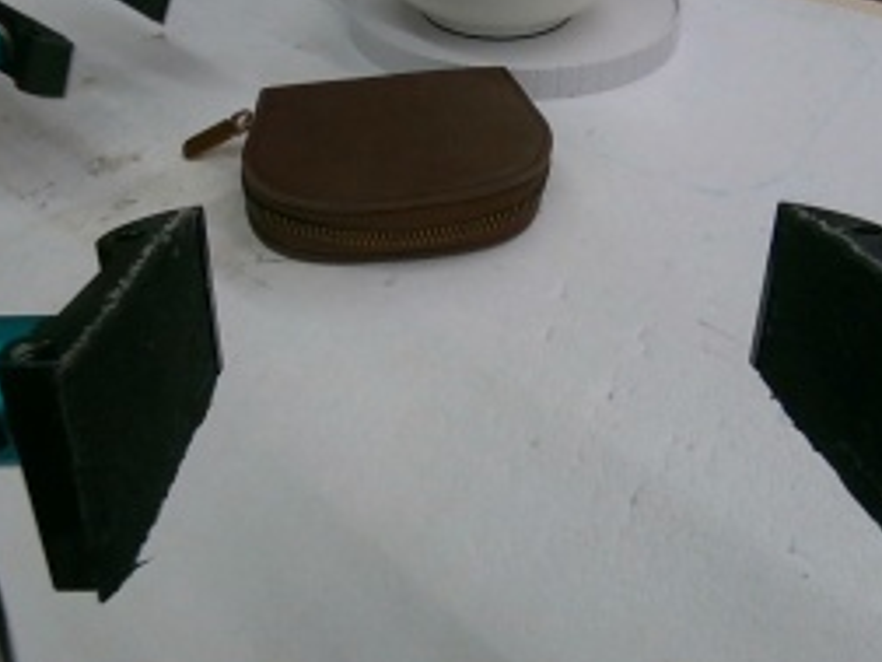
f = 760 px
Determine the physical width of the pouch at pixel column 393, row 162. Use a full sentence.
The real width of the pouch at pixel column 393, row 162 is roughly 4.0 inches.
